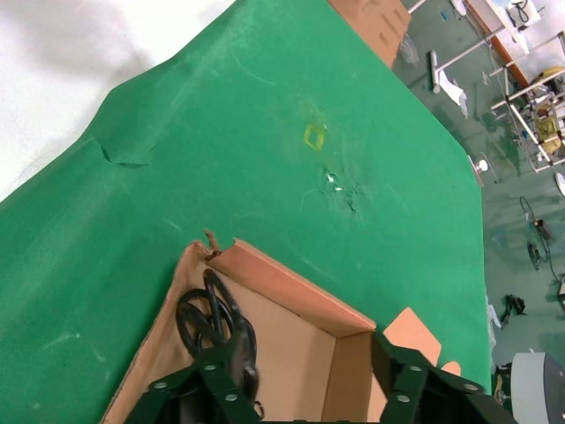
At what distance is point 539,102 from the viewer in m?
4.055

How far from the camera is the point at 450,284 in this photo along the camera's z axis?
1.846 ft

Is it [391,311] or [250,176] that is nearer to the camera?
[250,176]

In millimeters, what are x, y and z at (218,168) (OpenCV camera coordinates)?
(-69, -48, 361)

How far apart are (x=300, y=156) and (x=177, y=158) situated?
0.543ft

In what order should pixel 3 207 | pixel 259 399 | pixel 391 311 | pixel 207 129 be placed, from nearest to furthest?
pixel 3 207
pixel 259 399
pixel 207 129
pixel 391 311

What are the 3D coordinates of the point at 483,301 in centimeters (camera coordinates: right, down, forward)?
(35.5, 15.6, 61.1)

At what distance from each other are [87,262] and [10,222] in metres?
0.055

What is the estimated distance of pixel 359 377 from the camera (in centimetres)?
33.4

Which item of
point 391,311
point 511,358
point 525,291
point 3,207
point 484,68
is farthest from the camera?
point 484,68

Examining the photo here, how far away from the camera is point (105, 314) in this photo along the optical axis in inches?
10.07

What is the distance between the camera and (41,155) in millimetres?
269

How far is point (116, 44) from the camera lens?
0.339 m

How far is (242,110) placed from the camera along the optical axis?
40.6 centimetres

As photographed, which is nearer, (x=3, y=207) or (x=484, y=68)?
(x=3, y=207)

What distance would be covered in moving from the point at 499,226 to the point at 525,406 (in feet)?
5.305

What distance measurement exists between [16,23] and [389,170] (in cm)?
49.0

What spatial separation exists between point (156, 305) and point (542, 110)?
5068 millimetres

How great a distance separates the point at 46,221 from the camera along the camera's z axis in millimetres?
234

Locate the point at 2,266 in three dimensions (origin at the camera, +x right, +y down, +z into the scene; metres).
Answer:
(-0.178, 0.033, 0.216)

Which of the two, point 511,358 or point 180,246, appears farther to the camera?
point 511,358

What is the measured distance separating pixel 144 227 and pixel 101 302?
2.71 inches

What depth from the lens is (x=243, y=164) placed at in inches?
15.06
